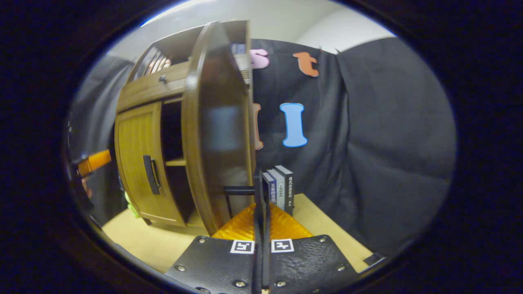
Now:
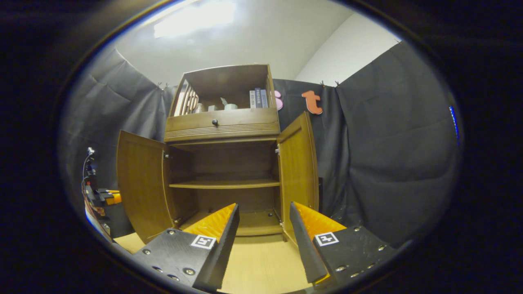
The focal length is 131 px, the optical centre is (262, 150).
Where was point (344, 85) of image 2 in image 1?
[346, 53]
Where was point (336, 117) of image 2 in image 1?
[334, 83]
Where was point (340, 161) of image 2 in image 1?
[337, 134]
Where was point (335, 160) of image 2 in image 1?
[331, 132]
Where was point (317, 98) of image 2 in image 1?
[312, 60]
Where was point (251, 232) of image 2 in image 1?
hidden
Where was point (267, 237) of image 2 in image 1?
hidden
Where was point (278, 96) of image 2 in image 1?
[263, 54]
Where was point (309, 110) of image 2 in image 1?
[303, 71]
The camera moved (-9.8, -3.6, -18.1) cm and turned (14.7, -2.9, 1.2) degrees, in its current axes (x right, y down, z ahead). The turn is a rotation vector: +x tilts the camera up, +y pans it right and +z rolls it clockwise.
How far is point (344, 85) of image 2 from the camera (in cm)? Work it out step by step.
Match in image 1: (346, 53)
Lens distortion: too large to triangulate
Depth by eye ≈ 92.2 cm
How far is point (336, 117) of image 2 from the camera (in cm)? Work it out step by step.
Match in image 1: (334, 83)
Lens distortion: too large to triangulate
Depth by eye ≈ 93.3 cm
